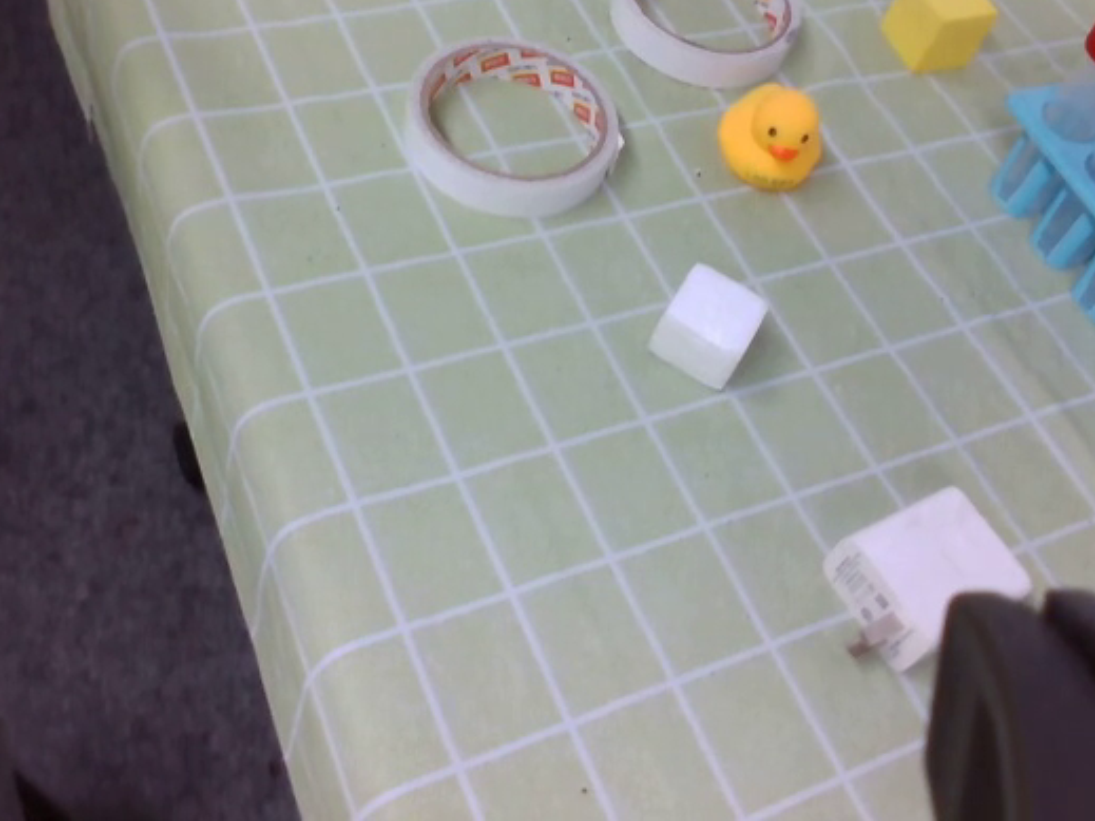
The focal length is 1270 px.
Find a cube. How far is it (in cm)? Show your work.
Location: (707, 326)
Edge pixels: (681, 371), (734, 282)
Size in pixels = √((734 − 681)² + (371 − 282)²) = 104 px
True size ≈ 4.1 cm
Depth = focal length × true size / size in pixels = 1270 × 4.1 / 104 = 50.1 cm
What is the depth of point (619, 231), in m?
0.55
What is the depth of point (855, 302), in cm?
55.5
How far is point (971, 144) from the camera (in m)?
0.62
